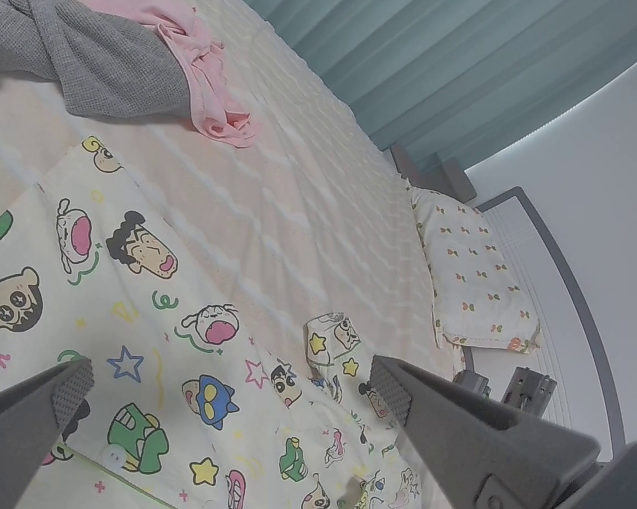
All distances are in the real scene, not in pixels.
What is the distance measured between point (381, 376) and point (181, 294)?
177mm

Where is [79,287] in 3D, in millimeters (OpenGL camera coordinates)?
(-160, -28, -156)

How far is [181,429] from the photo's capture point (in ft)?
0.602

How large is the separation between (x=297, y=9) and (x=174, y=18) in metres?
1.024

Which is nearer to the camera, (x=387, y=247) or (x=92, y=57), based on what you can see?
(x=92, y=57)

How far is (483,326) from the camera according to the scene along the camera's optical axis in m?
0.860

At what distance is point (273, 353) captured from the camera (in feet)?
0.970

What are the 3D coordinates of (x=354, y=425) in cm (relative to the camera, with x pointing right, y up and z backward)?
(5.3, -21.0, -34.7)

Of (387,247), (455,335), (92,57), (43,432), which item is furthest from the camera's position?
(455,335)

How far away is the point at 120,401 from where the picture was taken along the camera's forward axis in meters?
0.157

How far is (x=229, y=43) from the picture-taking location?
20.54 inches

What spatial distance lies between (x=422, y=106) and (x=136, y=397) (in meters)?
1.602

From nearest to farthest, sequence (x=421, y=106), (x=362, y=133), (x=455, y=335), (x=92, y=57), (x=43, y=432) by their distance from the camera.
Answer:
(x=43, y=432) → (x=92, y=57) → (x=455, y=335) → (x=362, y=133) → (x=421, y=106)

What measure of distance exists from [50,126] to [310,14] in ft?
4.053

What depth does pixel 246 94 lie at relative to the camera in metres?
0.450

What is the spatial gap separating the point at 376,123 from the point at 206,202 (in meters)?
1.341

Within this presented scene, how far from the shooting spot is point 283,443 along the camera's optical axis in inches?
10.05

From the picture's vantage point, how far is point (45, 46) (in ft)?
0.475

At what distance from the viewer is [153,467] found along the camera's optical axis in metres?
0.158

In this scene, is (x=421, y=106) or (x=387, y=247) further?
(x=421, y=106)

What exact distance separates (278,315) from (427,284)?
0.682m

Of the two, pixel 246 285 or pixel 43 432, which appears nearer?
pixel 43 432

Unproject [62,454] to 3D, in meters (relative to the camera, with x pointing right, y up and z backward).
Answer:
(-0.140, -0.129, -0.112)
